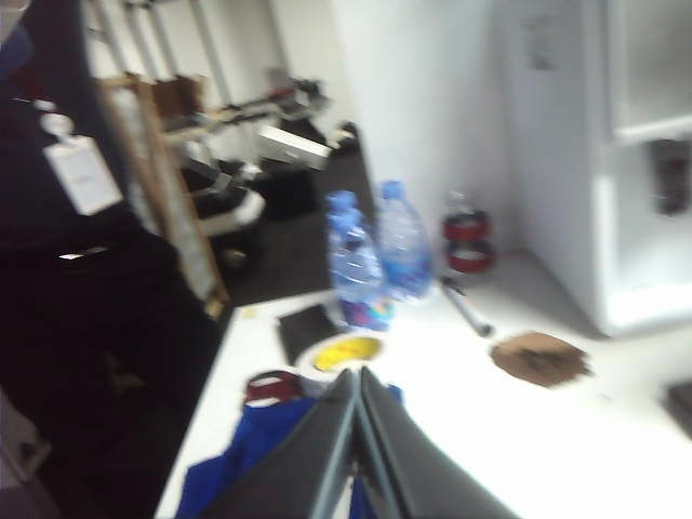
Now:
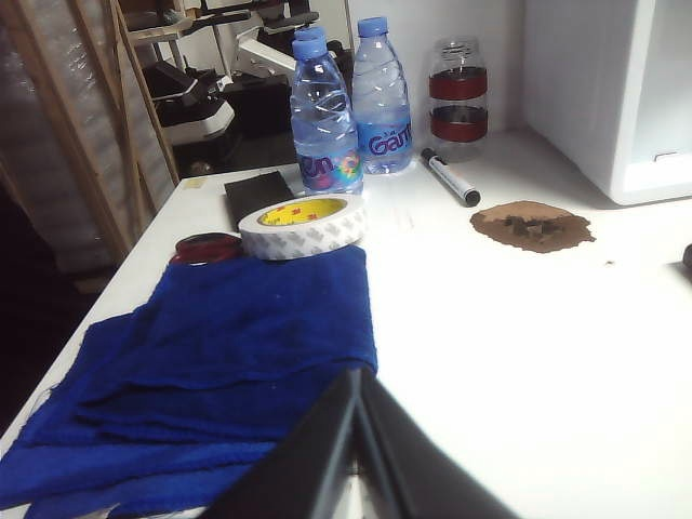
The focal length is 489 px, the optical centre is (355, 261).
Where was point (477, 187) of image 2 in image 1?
[491, 318]
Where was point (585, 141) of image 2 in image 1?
[577, 277]
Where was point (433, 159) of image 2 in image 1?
[452, 289]
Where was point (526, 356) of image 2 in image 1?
[539, 490]
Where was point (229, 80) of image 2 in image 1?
[258, 169]
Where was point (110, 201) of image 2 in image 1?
hidden
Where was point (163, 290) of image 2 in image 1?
[244, 436]
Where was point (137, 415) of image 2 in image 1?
out of view
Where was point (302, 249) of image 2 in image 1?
hidden
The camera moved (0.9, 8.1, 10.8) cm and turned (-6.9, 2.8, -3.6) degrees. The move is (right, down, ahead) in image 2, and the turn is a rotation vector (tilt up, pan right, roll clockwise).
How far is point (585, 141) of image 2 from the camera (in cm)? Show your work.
Match in image 1: (577, 277)
Lens distortion: small
With the camera's turn undone = (577, 277) rotated by (6.9, -2.8, 3.6) degrees = (550, 231)
Parallax in y = 231 - 141 = 90 px
Pixels from centre = 231 - 261 = -30 px
Depth = (focal length × move down - pixels from centre × move ahead) / parallax = (489 × 8.1 - (-30) × 10.8) / 90 = (3960.9 - (-324)) / 90 = 4284.9 / 90 = 47.6 cm
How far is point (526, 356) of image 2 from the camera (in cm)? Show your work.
Match in image 1: (539, 490)
Lens distortion: small
With the camera's turn undone = (539, 490) rotated by (6.9, -2.8, 3.6) degrees = (492, 428)
Parallax in y = 428 - 356 = 72 px
Pixels from centre = 428 - 261 = 167 px
Depth = (focal length × move down - pixels from centre × move ahead) / parallax = (489 × 8.1 - 167 × 10.8) / 72 = (3960.9 - 1803.6) / 72 = 2157.3 / 72 = 30.0 cm
